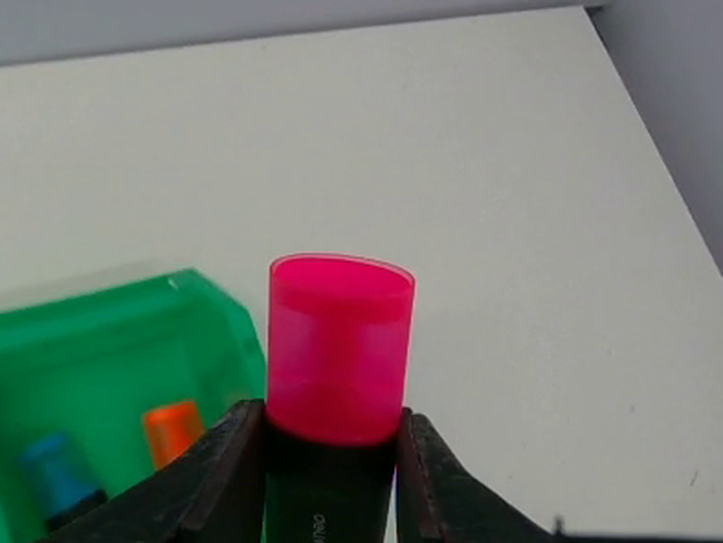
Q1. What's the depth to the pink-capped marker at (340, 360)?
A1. 12.7cm.

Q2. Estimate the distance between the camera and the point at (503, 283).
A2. Maybe 46.9cm.

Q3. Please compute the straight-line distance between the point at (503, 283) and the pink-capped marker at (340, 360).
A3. Straight line: 35.6cm.

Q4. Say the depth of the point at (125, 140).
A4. That's 39.6cm.

